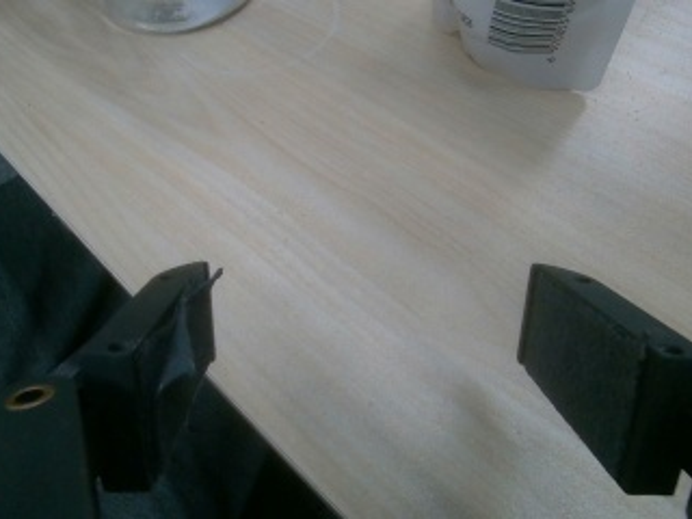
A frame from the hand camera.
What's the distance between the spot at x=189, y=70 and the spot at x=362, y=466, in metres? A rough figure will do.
Just about 0.17 metres.

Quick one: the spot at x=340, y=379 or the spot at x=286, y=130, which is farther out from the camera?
the spot at x=286, y=130

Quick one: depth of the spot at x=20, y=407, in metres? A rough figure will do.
The spot at x=20, y=407 sits about 0.06 metres away.

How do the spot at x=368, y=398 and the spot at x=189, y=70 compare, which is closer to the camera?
The nearer one is the spot at x=368, y=398.

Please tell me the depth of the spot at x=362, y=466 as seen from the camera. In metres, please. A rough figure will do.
Around 0.11 metres.

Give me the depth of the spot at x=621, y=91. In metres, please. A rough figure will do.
I'd estimate 0.18 metres.

